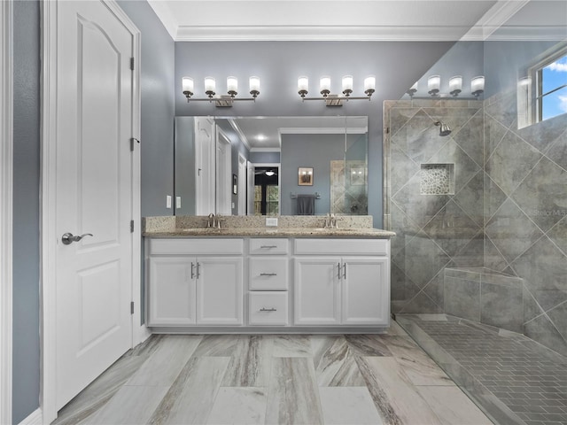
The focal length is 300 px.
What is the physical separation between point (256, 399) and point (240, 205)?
1.70 m

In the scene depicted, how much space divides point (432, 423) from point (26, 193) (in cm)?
209

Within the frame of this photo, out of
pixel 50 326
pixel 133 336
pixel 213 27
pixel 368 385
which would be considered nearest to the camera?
pixel 50 326

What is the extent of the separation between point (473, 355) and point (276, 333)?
132 centimetres

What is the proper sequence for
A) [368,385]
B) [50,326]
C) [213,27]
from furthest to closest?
[213,27]
[368,385]
[50,326]

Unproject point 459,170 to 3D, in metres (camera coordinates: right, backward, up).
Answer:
(1.23, -2.09, 0.29)

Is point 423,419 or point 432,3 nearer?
point 423,419

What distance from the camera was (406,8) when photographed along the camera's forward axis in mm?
2510

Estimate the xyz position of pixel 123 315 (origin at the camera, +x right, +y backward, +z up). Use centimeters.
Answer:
(-108, -201, -70)

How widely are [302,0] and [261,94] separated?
826 mm

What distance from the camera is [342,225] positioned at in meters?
2.82

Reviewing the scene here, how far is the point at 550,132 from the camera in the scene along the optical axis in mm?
1550

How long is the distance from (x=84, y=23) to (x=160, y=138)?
0.99 metres

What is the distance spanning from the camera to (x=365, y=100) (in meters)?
2.84

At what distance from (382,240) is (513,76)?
1301mm

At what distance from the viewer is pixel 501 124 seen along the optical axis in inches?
72.4

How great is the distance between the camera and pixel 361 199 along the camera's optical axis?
2.82 meters

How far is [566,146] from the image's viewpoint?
1470 millimetres

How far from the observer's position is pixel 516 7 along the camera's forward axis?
2.05 m

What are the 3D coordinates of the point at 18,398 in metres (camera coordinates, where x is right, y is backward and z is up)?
(-1.11, -1.25, -0.78)

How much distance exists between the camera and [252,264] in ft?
7.63

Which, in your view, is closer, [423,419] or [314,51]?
[423,419]

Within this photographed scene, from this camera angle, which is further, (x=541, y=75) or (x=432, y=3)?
(x=432, y=3)
